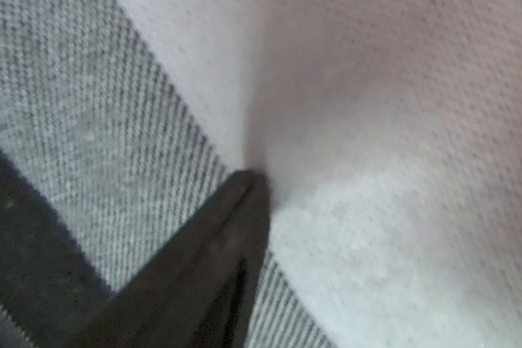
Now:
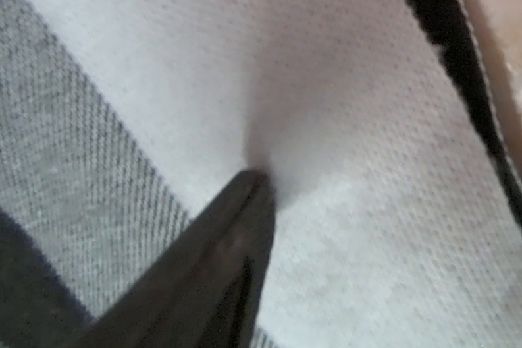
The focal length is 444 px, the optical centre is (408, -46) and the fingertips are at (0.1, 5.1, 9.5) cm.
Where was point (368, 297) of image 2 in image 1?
[436, 297]
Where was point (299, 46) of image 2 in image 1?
[389, 4]
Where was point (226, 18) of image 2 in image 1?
out of view
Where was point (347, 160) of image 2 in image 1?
[425, 142]
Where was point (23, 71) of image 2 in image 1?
[65, 27]
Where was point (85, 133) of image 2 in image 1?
[131, 97]
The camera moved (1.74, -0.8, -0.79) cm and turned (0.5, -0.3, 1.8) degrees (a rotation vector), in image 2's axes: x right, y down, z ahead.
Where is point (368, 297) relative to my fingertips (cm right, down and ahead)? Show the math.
Same point in image 1: (436, 297)
Lens distortion: small
With the camera's turn undone = (436, 297) rotated by (-0.5, 0.3, -1.8) degrees = (449, 302)
Parallax in x = 449 - 368 = 81 px
Pixels from centre = 449 - 408 = 41 px
Depth = (focal length * move right - pixels from centre * move ahead) / parallax = (444 * 1.74 - 41 * (-0.79)) / 81 = (772.56 - (-32.39)) / 81 = 804.95 / 81 = 9.9 cm
Right of the camera ≈ -0.9 cm
Down from the camera ≈ 7.2 cm
Offset = (right, down, depth) - fingertips = (-0.9, 7.2, 9.9) - (0.1, 5.1, 9.5) = (-1.0, 2.1, 0.4) cm
Between the fingers? no
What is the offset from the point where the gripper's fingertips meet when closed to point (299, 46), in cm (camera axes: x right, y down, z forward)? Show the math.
Same point in image 1: (389, 4)
Lens distortion: small
With the camera's turn undone = (389, 4) rotated by (-0.5, 0.3, -1.8) degrees = (393, 8)
Parallax in x = 393 - 299 = 94 px
Pixels from centre = 393 - 408 = -15 px
Depth = (focal length * move right - pixels from centre * move ahead) / parallax = (444 * 1.74 - (-15) * (-0.79)) / 94 = (772.56 - 11.85) / 94 = 760.71 / 94 = 8.1 cm
Right of the camera = (x - centre x) * depth / focal length = (299 - 408) * 8.1 / 444 = -2.0 cm
Down from the camera = (y - centre y) * depth / focal length = (46 - (-46)) * 8.1 / 444 = 1.7 cm
Offset = (right, down, depth) - fingertips = (-2.0, 1.7, 8.1) - (0.1, 5.1, 9.5) = (-2.1, -3.4, -1.4) cm
Between the fingers? no
